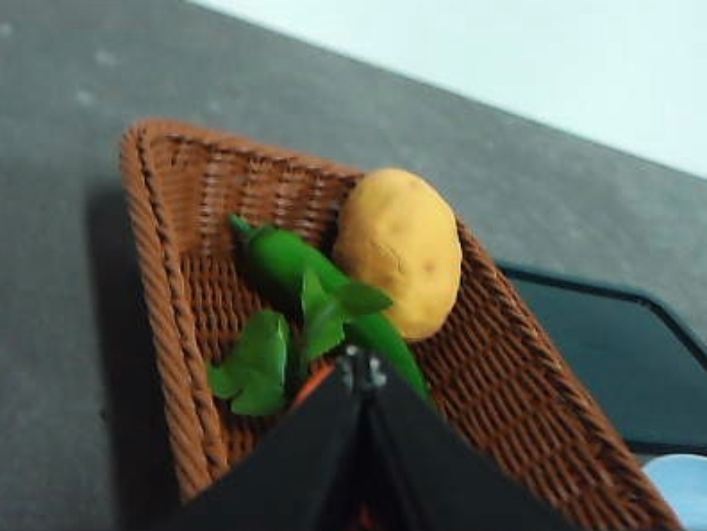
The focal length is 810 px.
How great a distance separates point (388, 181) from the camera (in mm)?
410

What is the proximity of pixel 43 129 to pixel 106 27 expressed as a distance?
0.189m

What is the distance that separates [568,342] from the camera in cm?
53.1

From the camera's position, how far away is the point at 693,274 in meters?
0.760

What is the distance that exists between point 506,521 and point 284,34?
0.753 meters

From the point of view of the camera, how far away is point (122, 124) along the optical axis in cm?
49.3

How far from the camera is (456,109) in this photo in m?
0.840

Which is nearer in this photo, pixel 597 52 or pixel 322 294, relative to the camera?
pixel 322 294

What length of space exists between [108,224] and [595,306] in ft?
1.177

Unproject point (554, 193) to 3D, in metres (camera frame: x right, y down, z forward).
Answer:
(0.191, -0.068, 0.766)

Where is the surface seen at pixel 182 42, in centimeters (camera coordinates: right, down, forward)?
(-13.9, -18.2, 65.1)

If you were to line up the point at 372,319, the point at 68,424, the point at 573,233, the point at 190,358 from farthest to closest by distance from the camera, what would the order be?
1. the point at 573,233
2. the point at 372,319
3. the point at 68,424
4. the point at 190,358

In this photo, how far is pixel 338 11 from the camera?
0.787 metres

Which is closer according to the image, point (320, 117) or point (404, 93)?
point (320, 117)

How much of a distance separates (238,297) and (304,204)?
0.228 ft

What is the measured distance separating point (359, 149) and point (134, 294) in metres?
0.304

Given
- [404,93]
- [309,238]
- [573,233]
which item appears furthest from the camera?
[404,93]

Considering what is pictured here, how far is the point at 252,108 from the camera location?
607 millimetres

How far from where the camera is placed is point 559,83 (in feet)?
2.990

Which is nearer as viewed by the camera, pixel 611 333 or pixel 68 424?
pixel 68 424

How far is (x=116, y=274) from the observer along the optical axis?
14.80 inches

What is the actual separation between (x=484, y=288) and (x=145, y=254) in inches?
7.26

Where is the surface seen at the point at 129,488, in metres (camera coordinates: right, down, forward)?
(-0.077, 0.077, 0.288)
